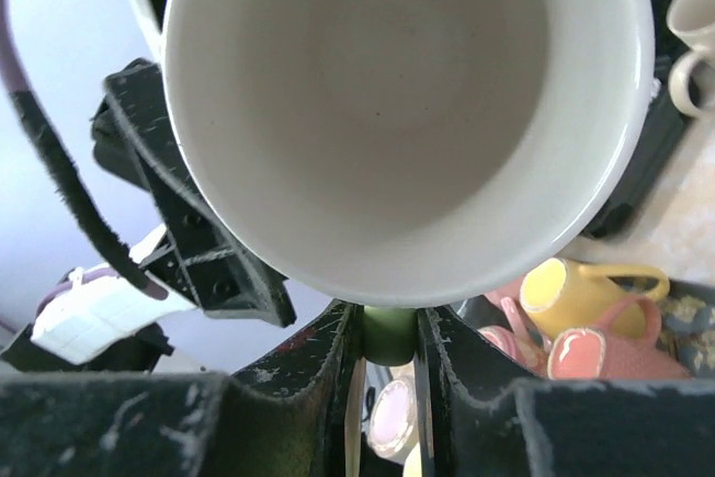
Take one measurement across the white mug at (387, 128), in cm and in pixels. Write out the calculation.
Actual span ≈ 8.4 cm
Edge pixels: (174, 128), (640, 128)
Span in the image = 640 - 174 = 466 px
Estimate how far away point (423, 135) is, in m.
0.131
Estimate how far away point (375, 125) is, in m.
0.133
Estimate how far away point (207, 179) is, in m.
0.088
